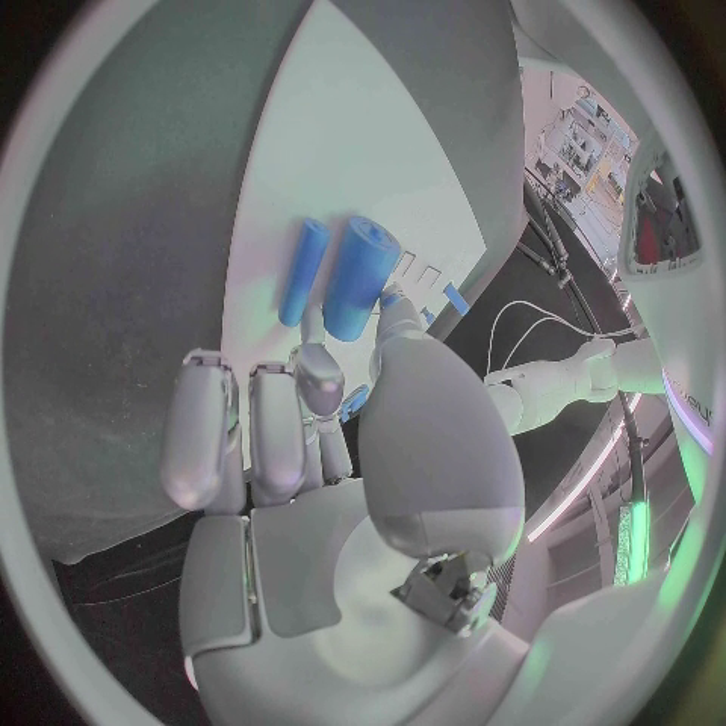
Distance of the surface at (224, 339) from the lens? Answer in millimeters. 110 mm or so.
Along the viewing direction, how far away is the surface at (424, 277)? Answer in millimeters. That's 179 mm.
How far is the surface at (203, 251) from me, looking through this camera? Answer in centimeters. 7.3 cm, roughly.
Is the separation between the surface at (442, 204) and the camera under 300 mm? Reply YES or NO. YES
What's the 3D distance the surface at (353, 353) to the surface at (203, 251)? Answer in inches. ~7.4 in
